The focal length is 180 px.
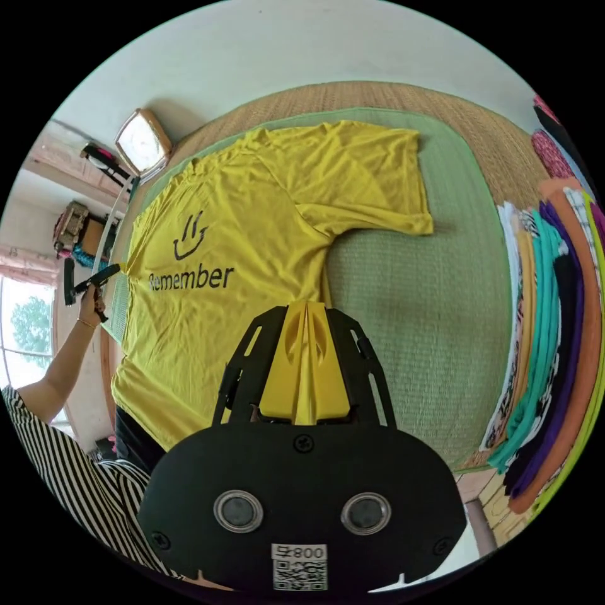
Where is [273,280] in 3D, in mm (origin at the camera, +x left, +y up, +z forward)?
(40, 34, 223)

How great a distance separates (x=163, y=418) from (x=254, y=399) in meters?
0.38

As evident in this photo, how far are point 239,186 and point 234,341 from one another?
0.27m

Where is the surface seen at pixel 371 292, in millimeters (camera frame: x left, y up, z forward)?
(-76, 17, 191)

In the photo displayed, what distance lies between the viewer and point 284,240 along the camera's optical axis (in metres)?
0.22

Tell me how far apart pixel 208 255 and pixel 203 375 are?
0.651 feet

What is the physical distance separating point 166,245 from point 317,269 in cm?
38.3

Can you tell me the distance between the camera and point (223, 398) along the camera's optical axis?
0.06 metres

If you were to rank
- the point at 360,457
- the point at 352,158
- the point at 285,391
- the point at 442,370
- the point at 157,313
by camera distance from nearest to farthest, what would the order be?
1. the point at 360,457
2. the point at 285,391
3. the point at 442,370
4. the point at 352,158
5. the point at 157,313

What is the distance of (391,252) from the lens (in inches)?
7.39

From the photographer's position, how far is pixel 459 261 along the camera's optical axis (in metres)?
0.16

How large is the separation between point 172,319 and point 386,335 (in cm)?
36.0

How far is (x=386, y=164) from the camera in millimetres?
195

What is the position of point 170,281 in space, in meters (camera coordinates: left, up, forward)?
(0.277, 0.054, 0.302)

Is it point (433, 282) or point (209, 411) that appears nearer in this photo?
point (433, 282)

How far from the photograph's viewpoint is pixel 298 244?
216 millimetres

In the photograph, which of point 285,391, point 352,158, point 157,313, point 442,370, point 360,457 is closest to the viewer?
point 360,457

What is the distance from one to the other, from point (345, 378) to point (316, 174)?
0.28 meters

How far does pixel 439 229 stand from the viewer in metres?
0.17

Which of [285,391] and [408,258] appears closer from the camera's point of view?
[285,391]

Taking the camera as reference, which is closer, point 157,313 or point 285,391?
point 285,391

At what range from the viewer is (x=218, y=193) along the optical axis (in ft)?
0.94

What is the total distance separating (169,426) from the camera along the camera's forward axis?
24.2 cm
